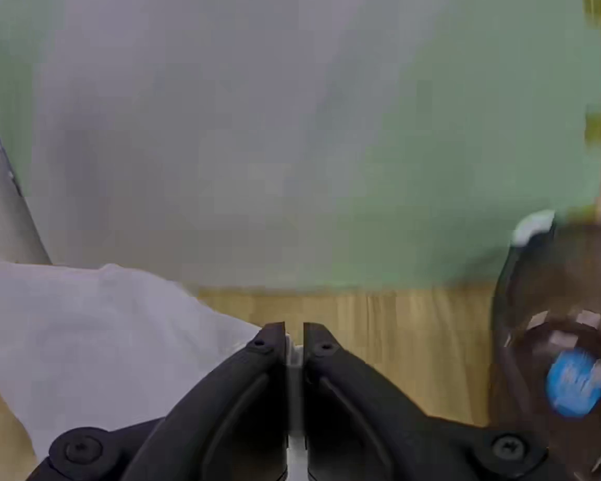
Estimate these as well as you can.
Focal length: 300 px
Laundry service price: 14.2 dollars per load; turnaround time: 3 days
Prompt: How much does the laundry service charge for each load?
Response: The laundry service charges 14.2 dollars per load.

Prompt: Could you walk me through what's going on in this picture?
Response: A pair of black robotic jaws reaches in from the bottom over a wood-coloured surface, with a white cloth lying on the left. On the right is a dark brown, see-through container with something blue and some pale bits showing in it. Behind them is a blurry backdrop in grey and pale green.

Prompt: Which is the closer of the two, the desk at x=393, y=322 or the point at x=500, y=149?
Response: The point at x=500, y=149.

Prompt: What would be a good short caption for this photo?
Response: Robot gripper beside a white cloth

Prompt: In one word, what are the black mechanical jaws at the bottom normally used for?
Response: Gripping

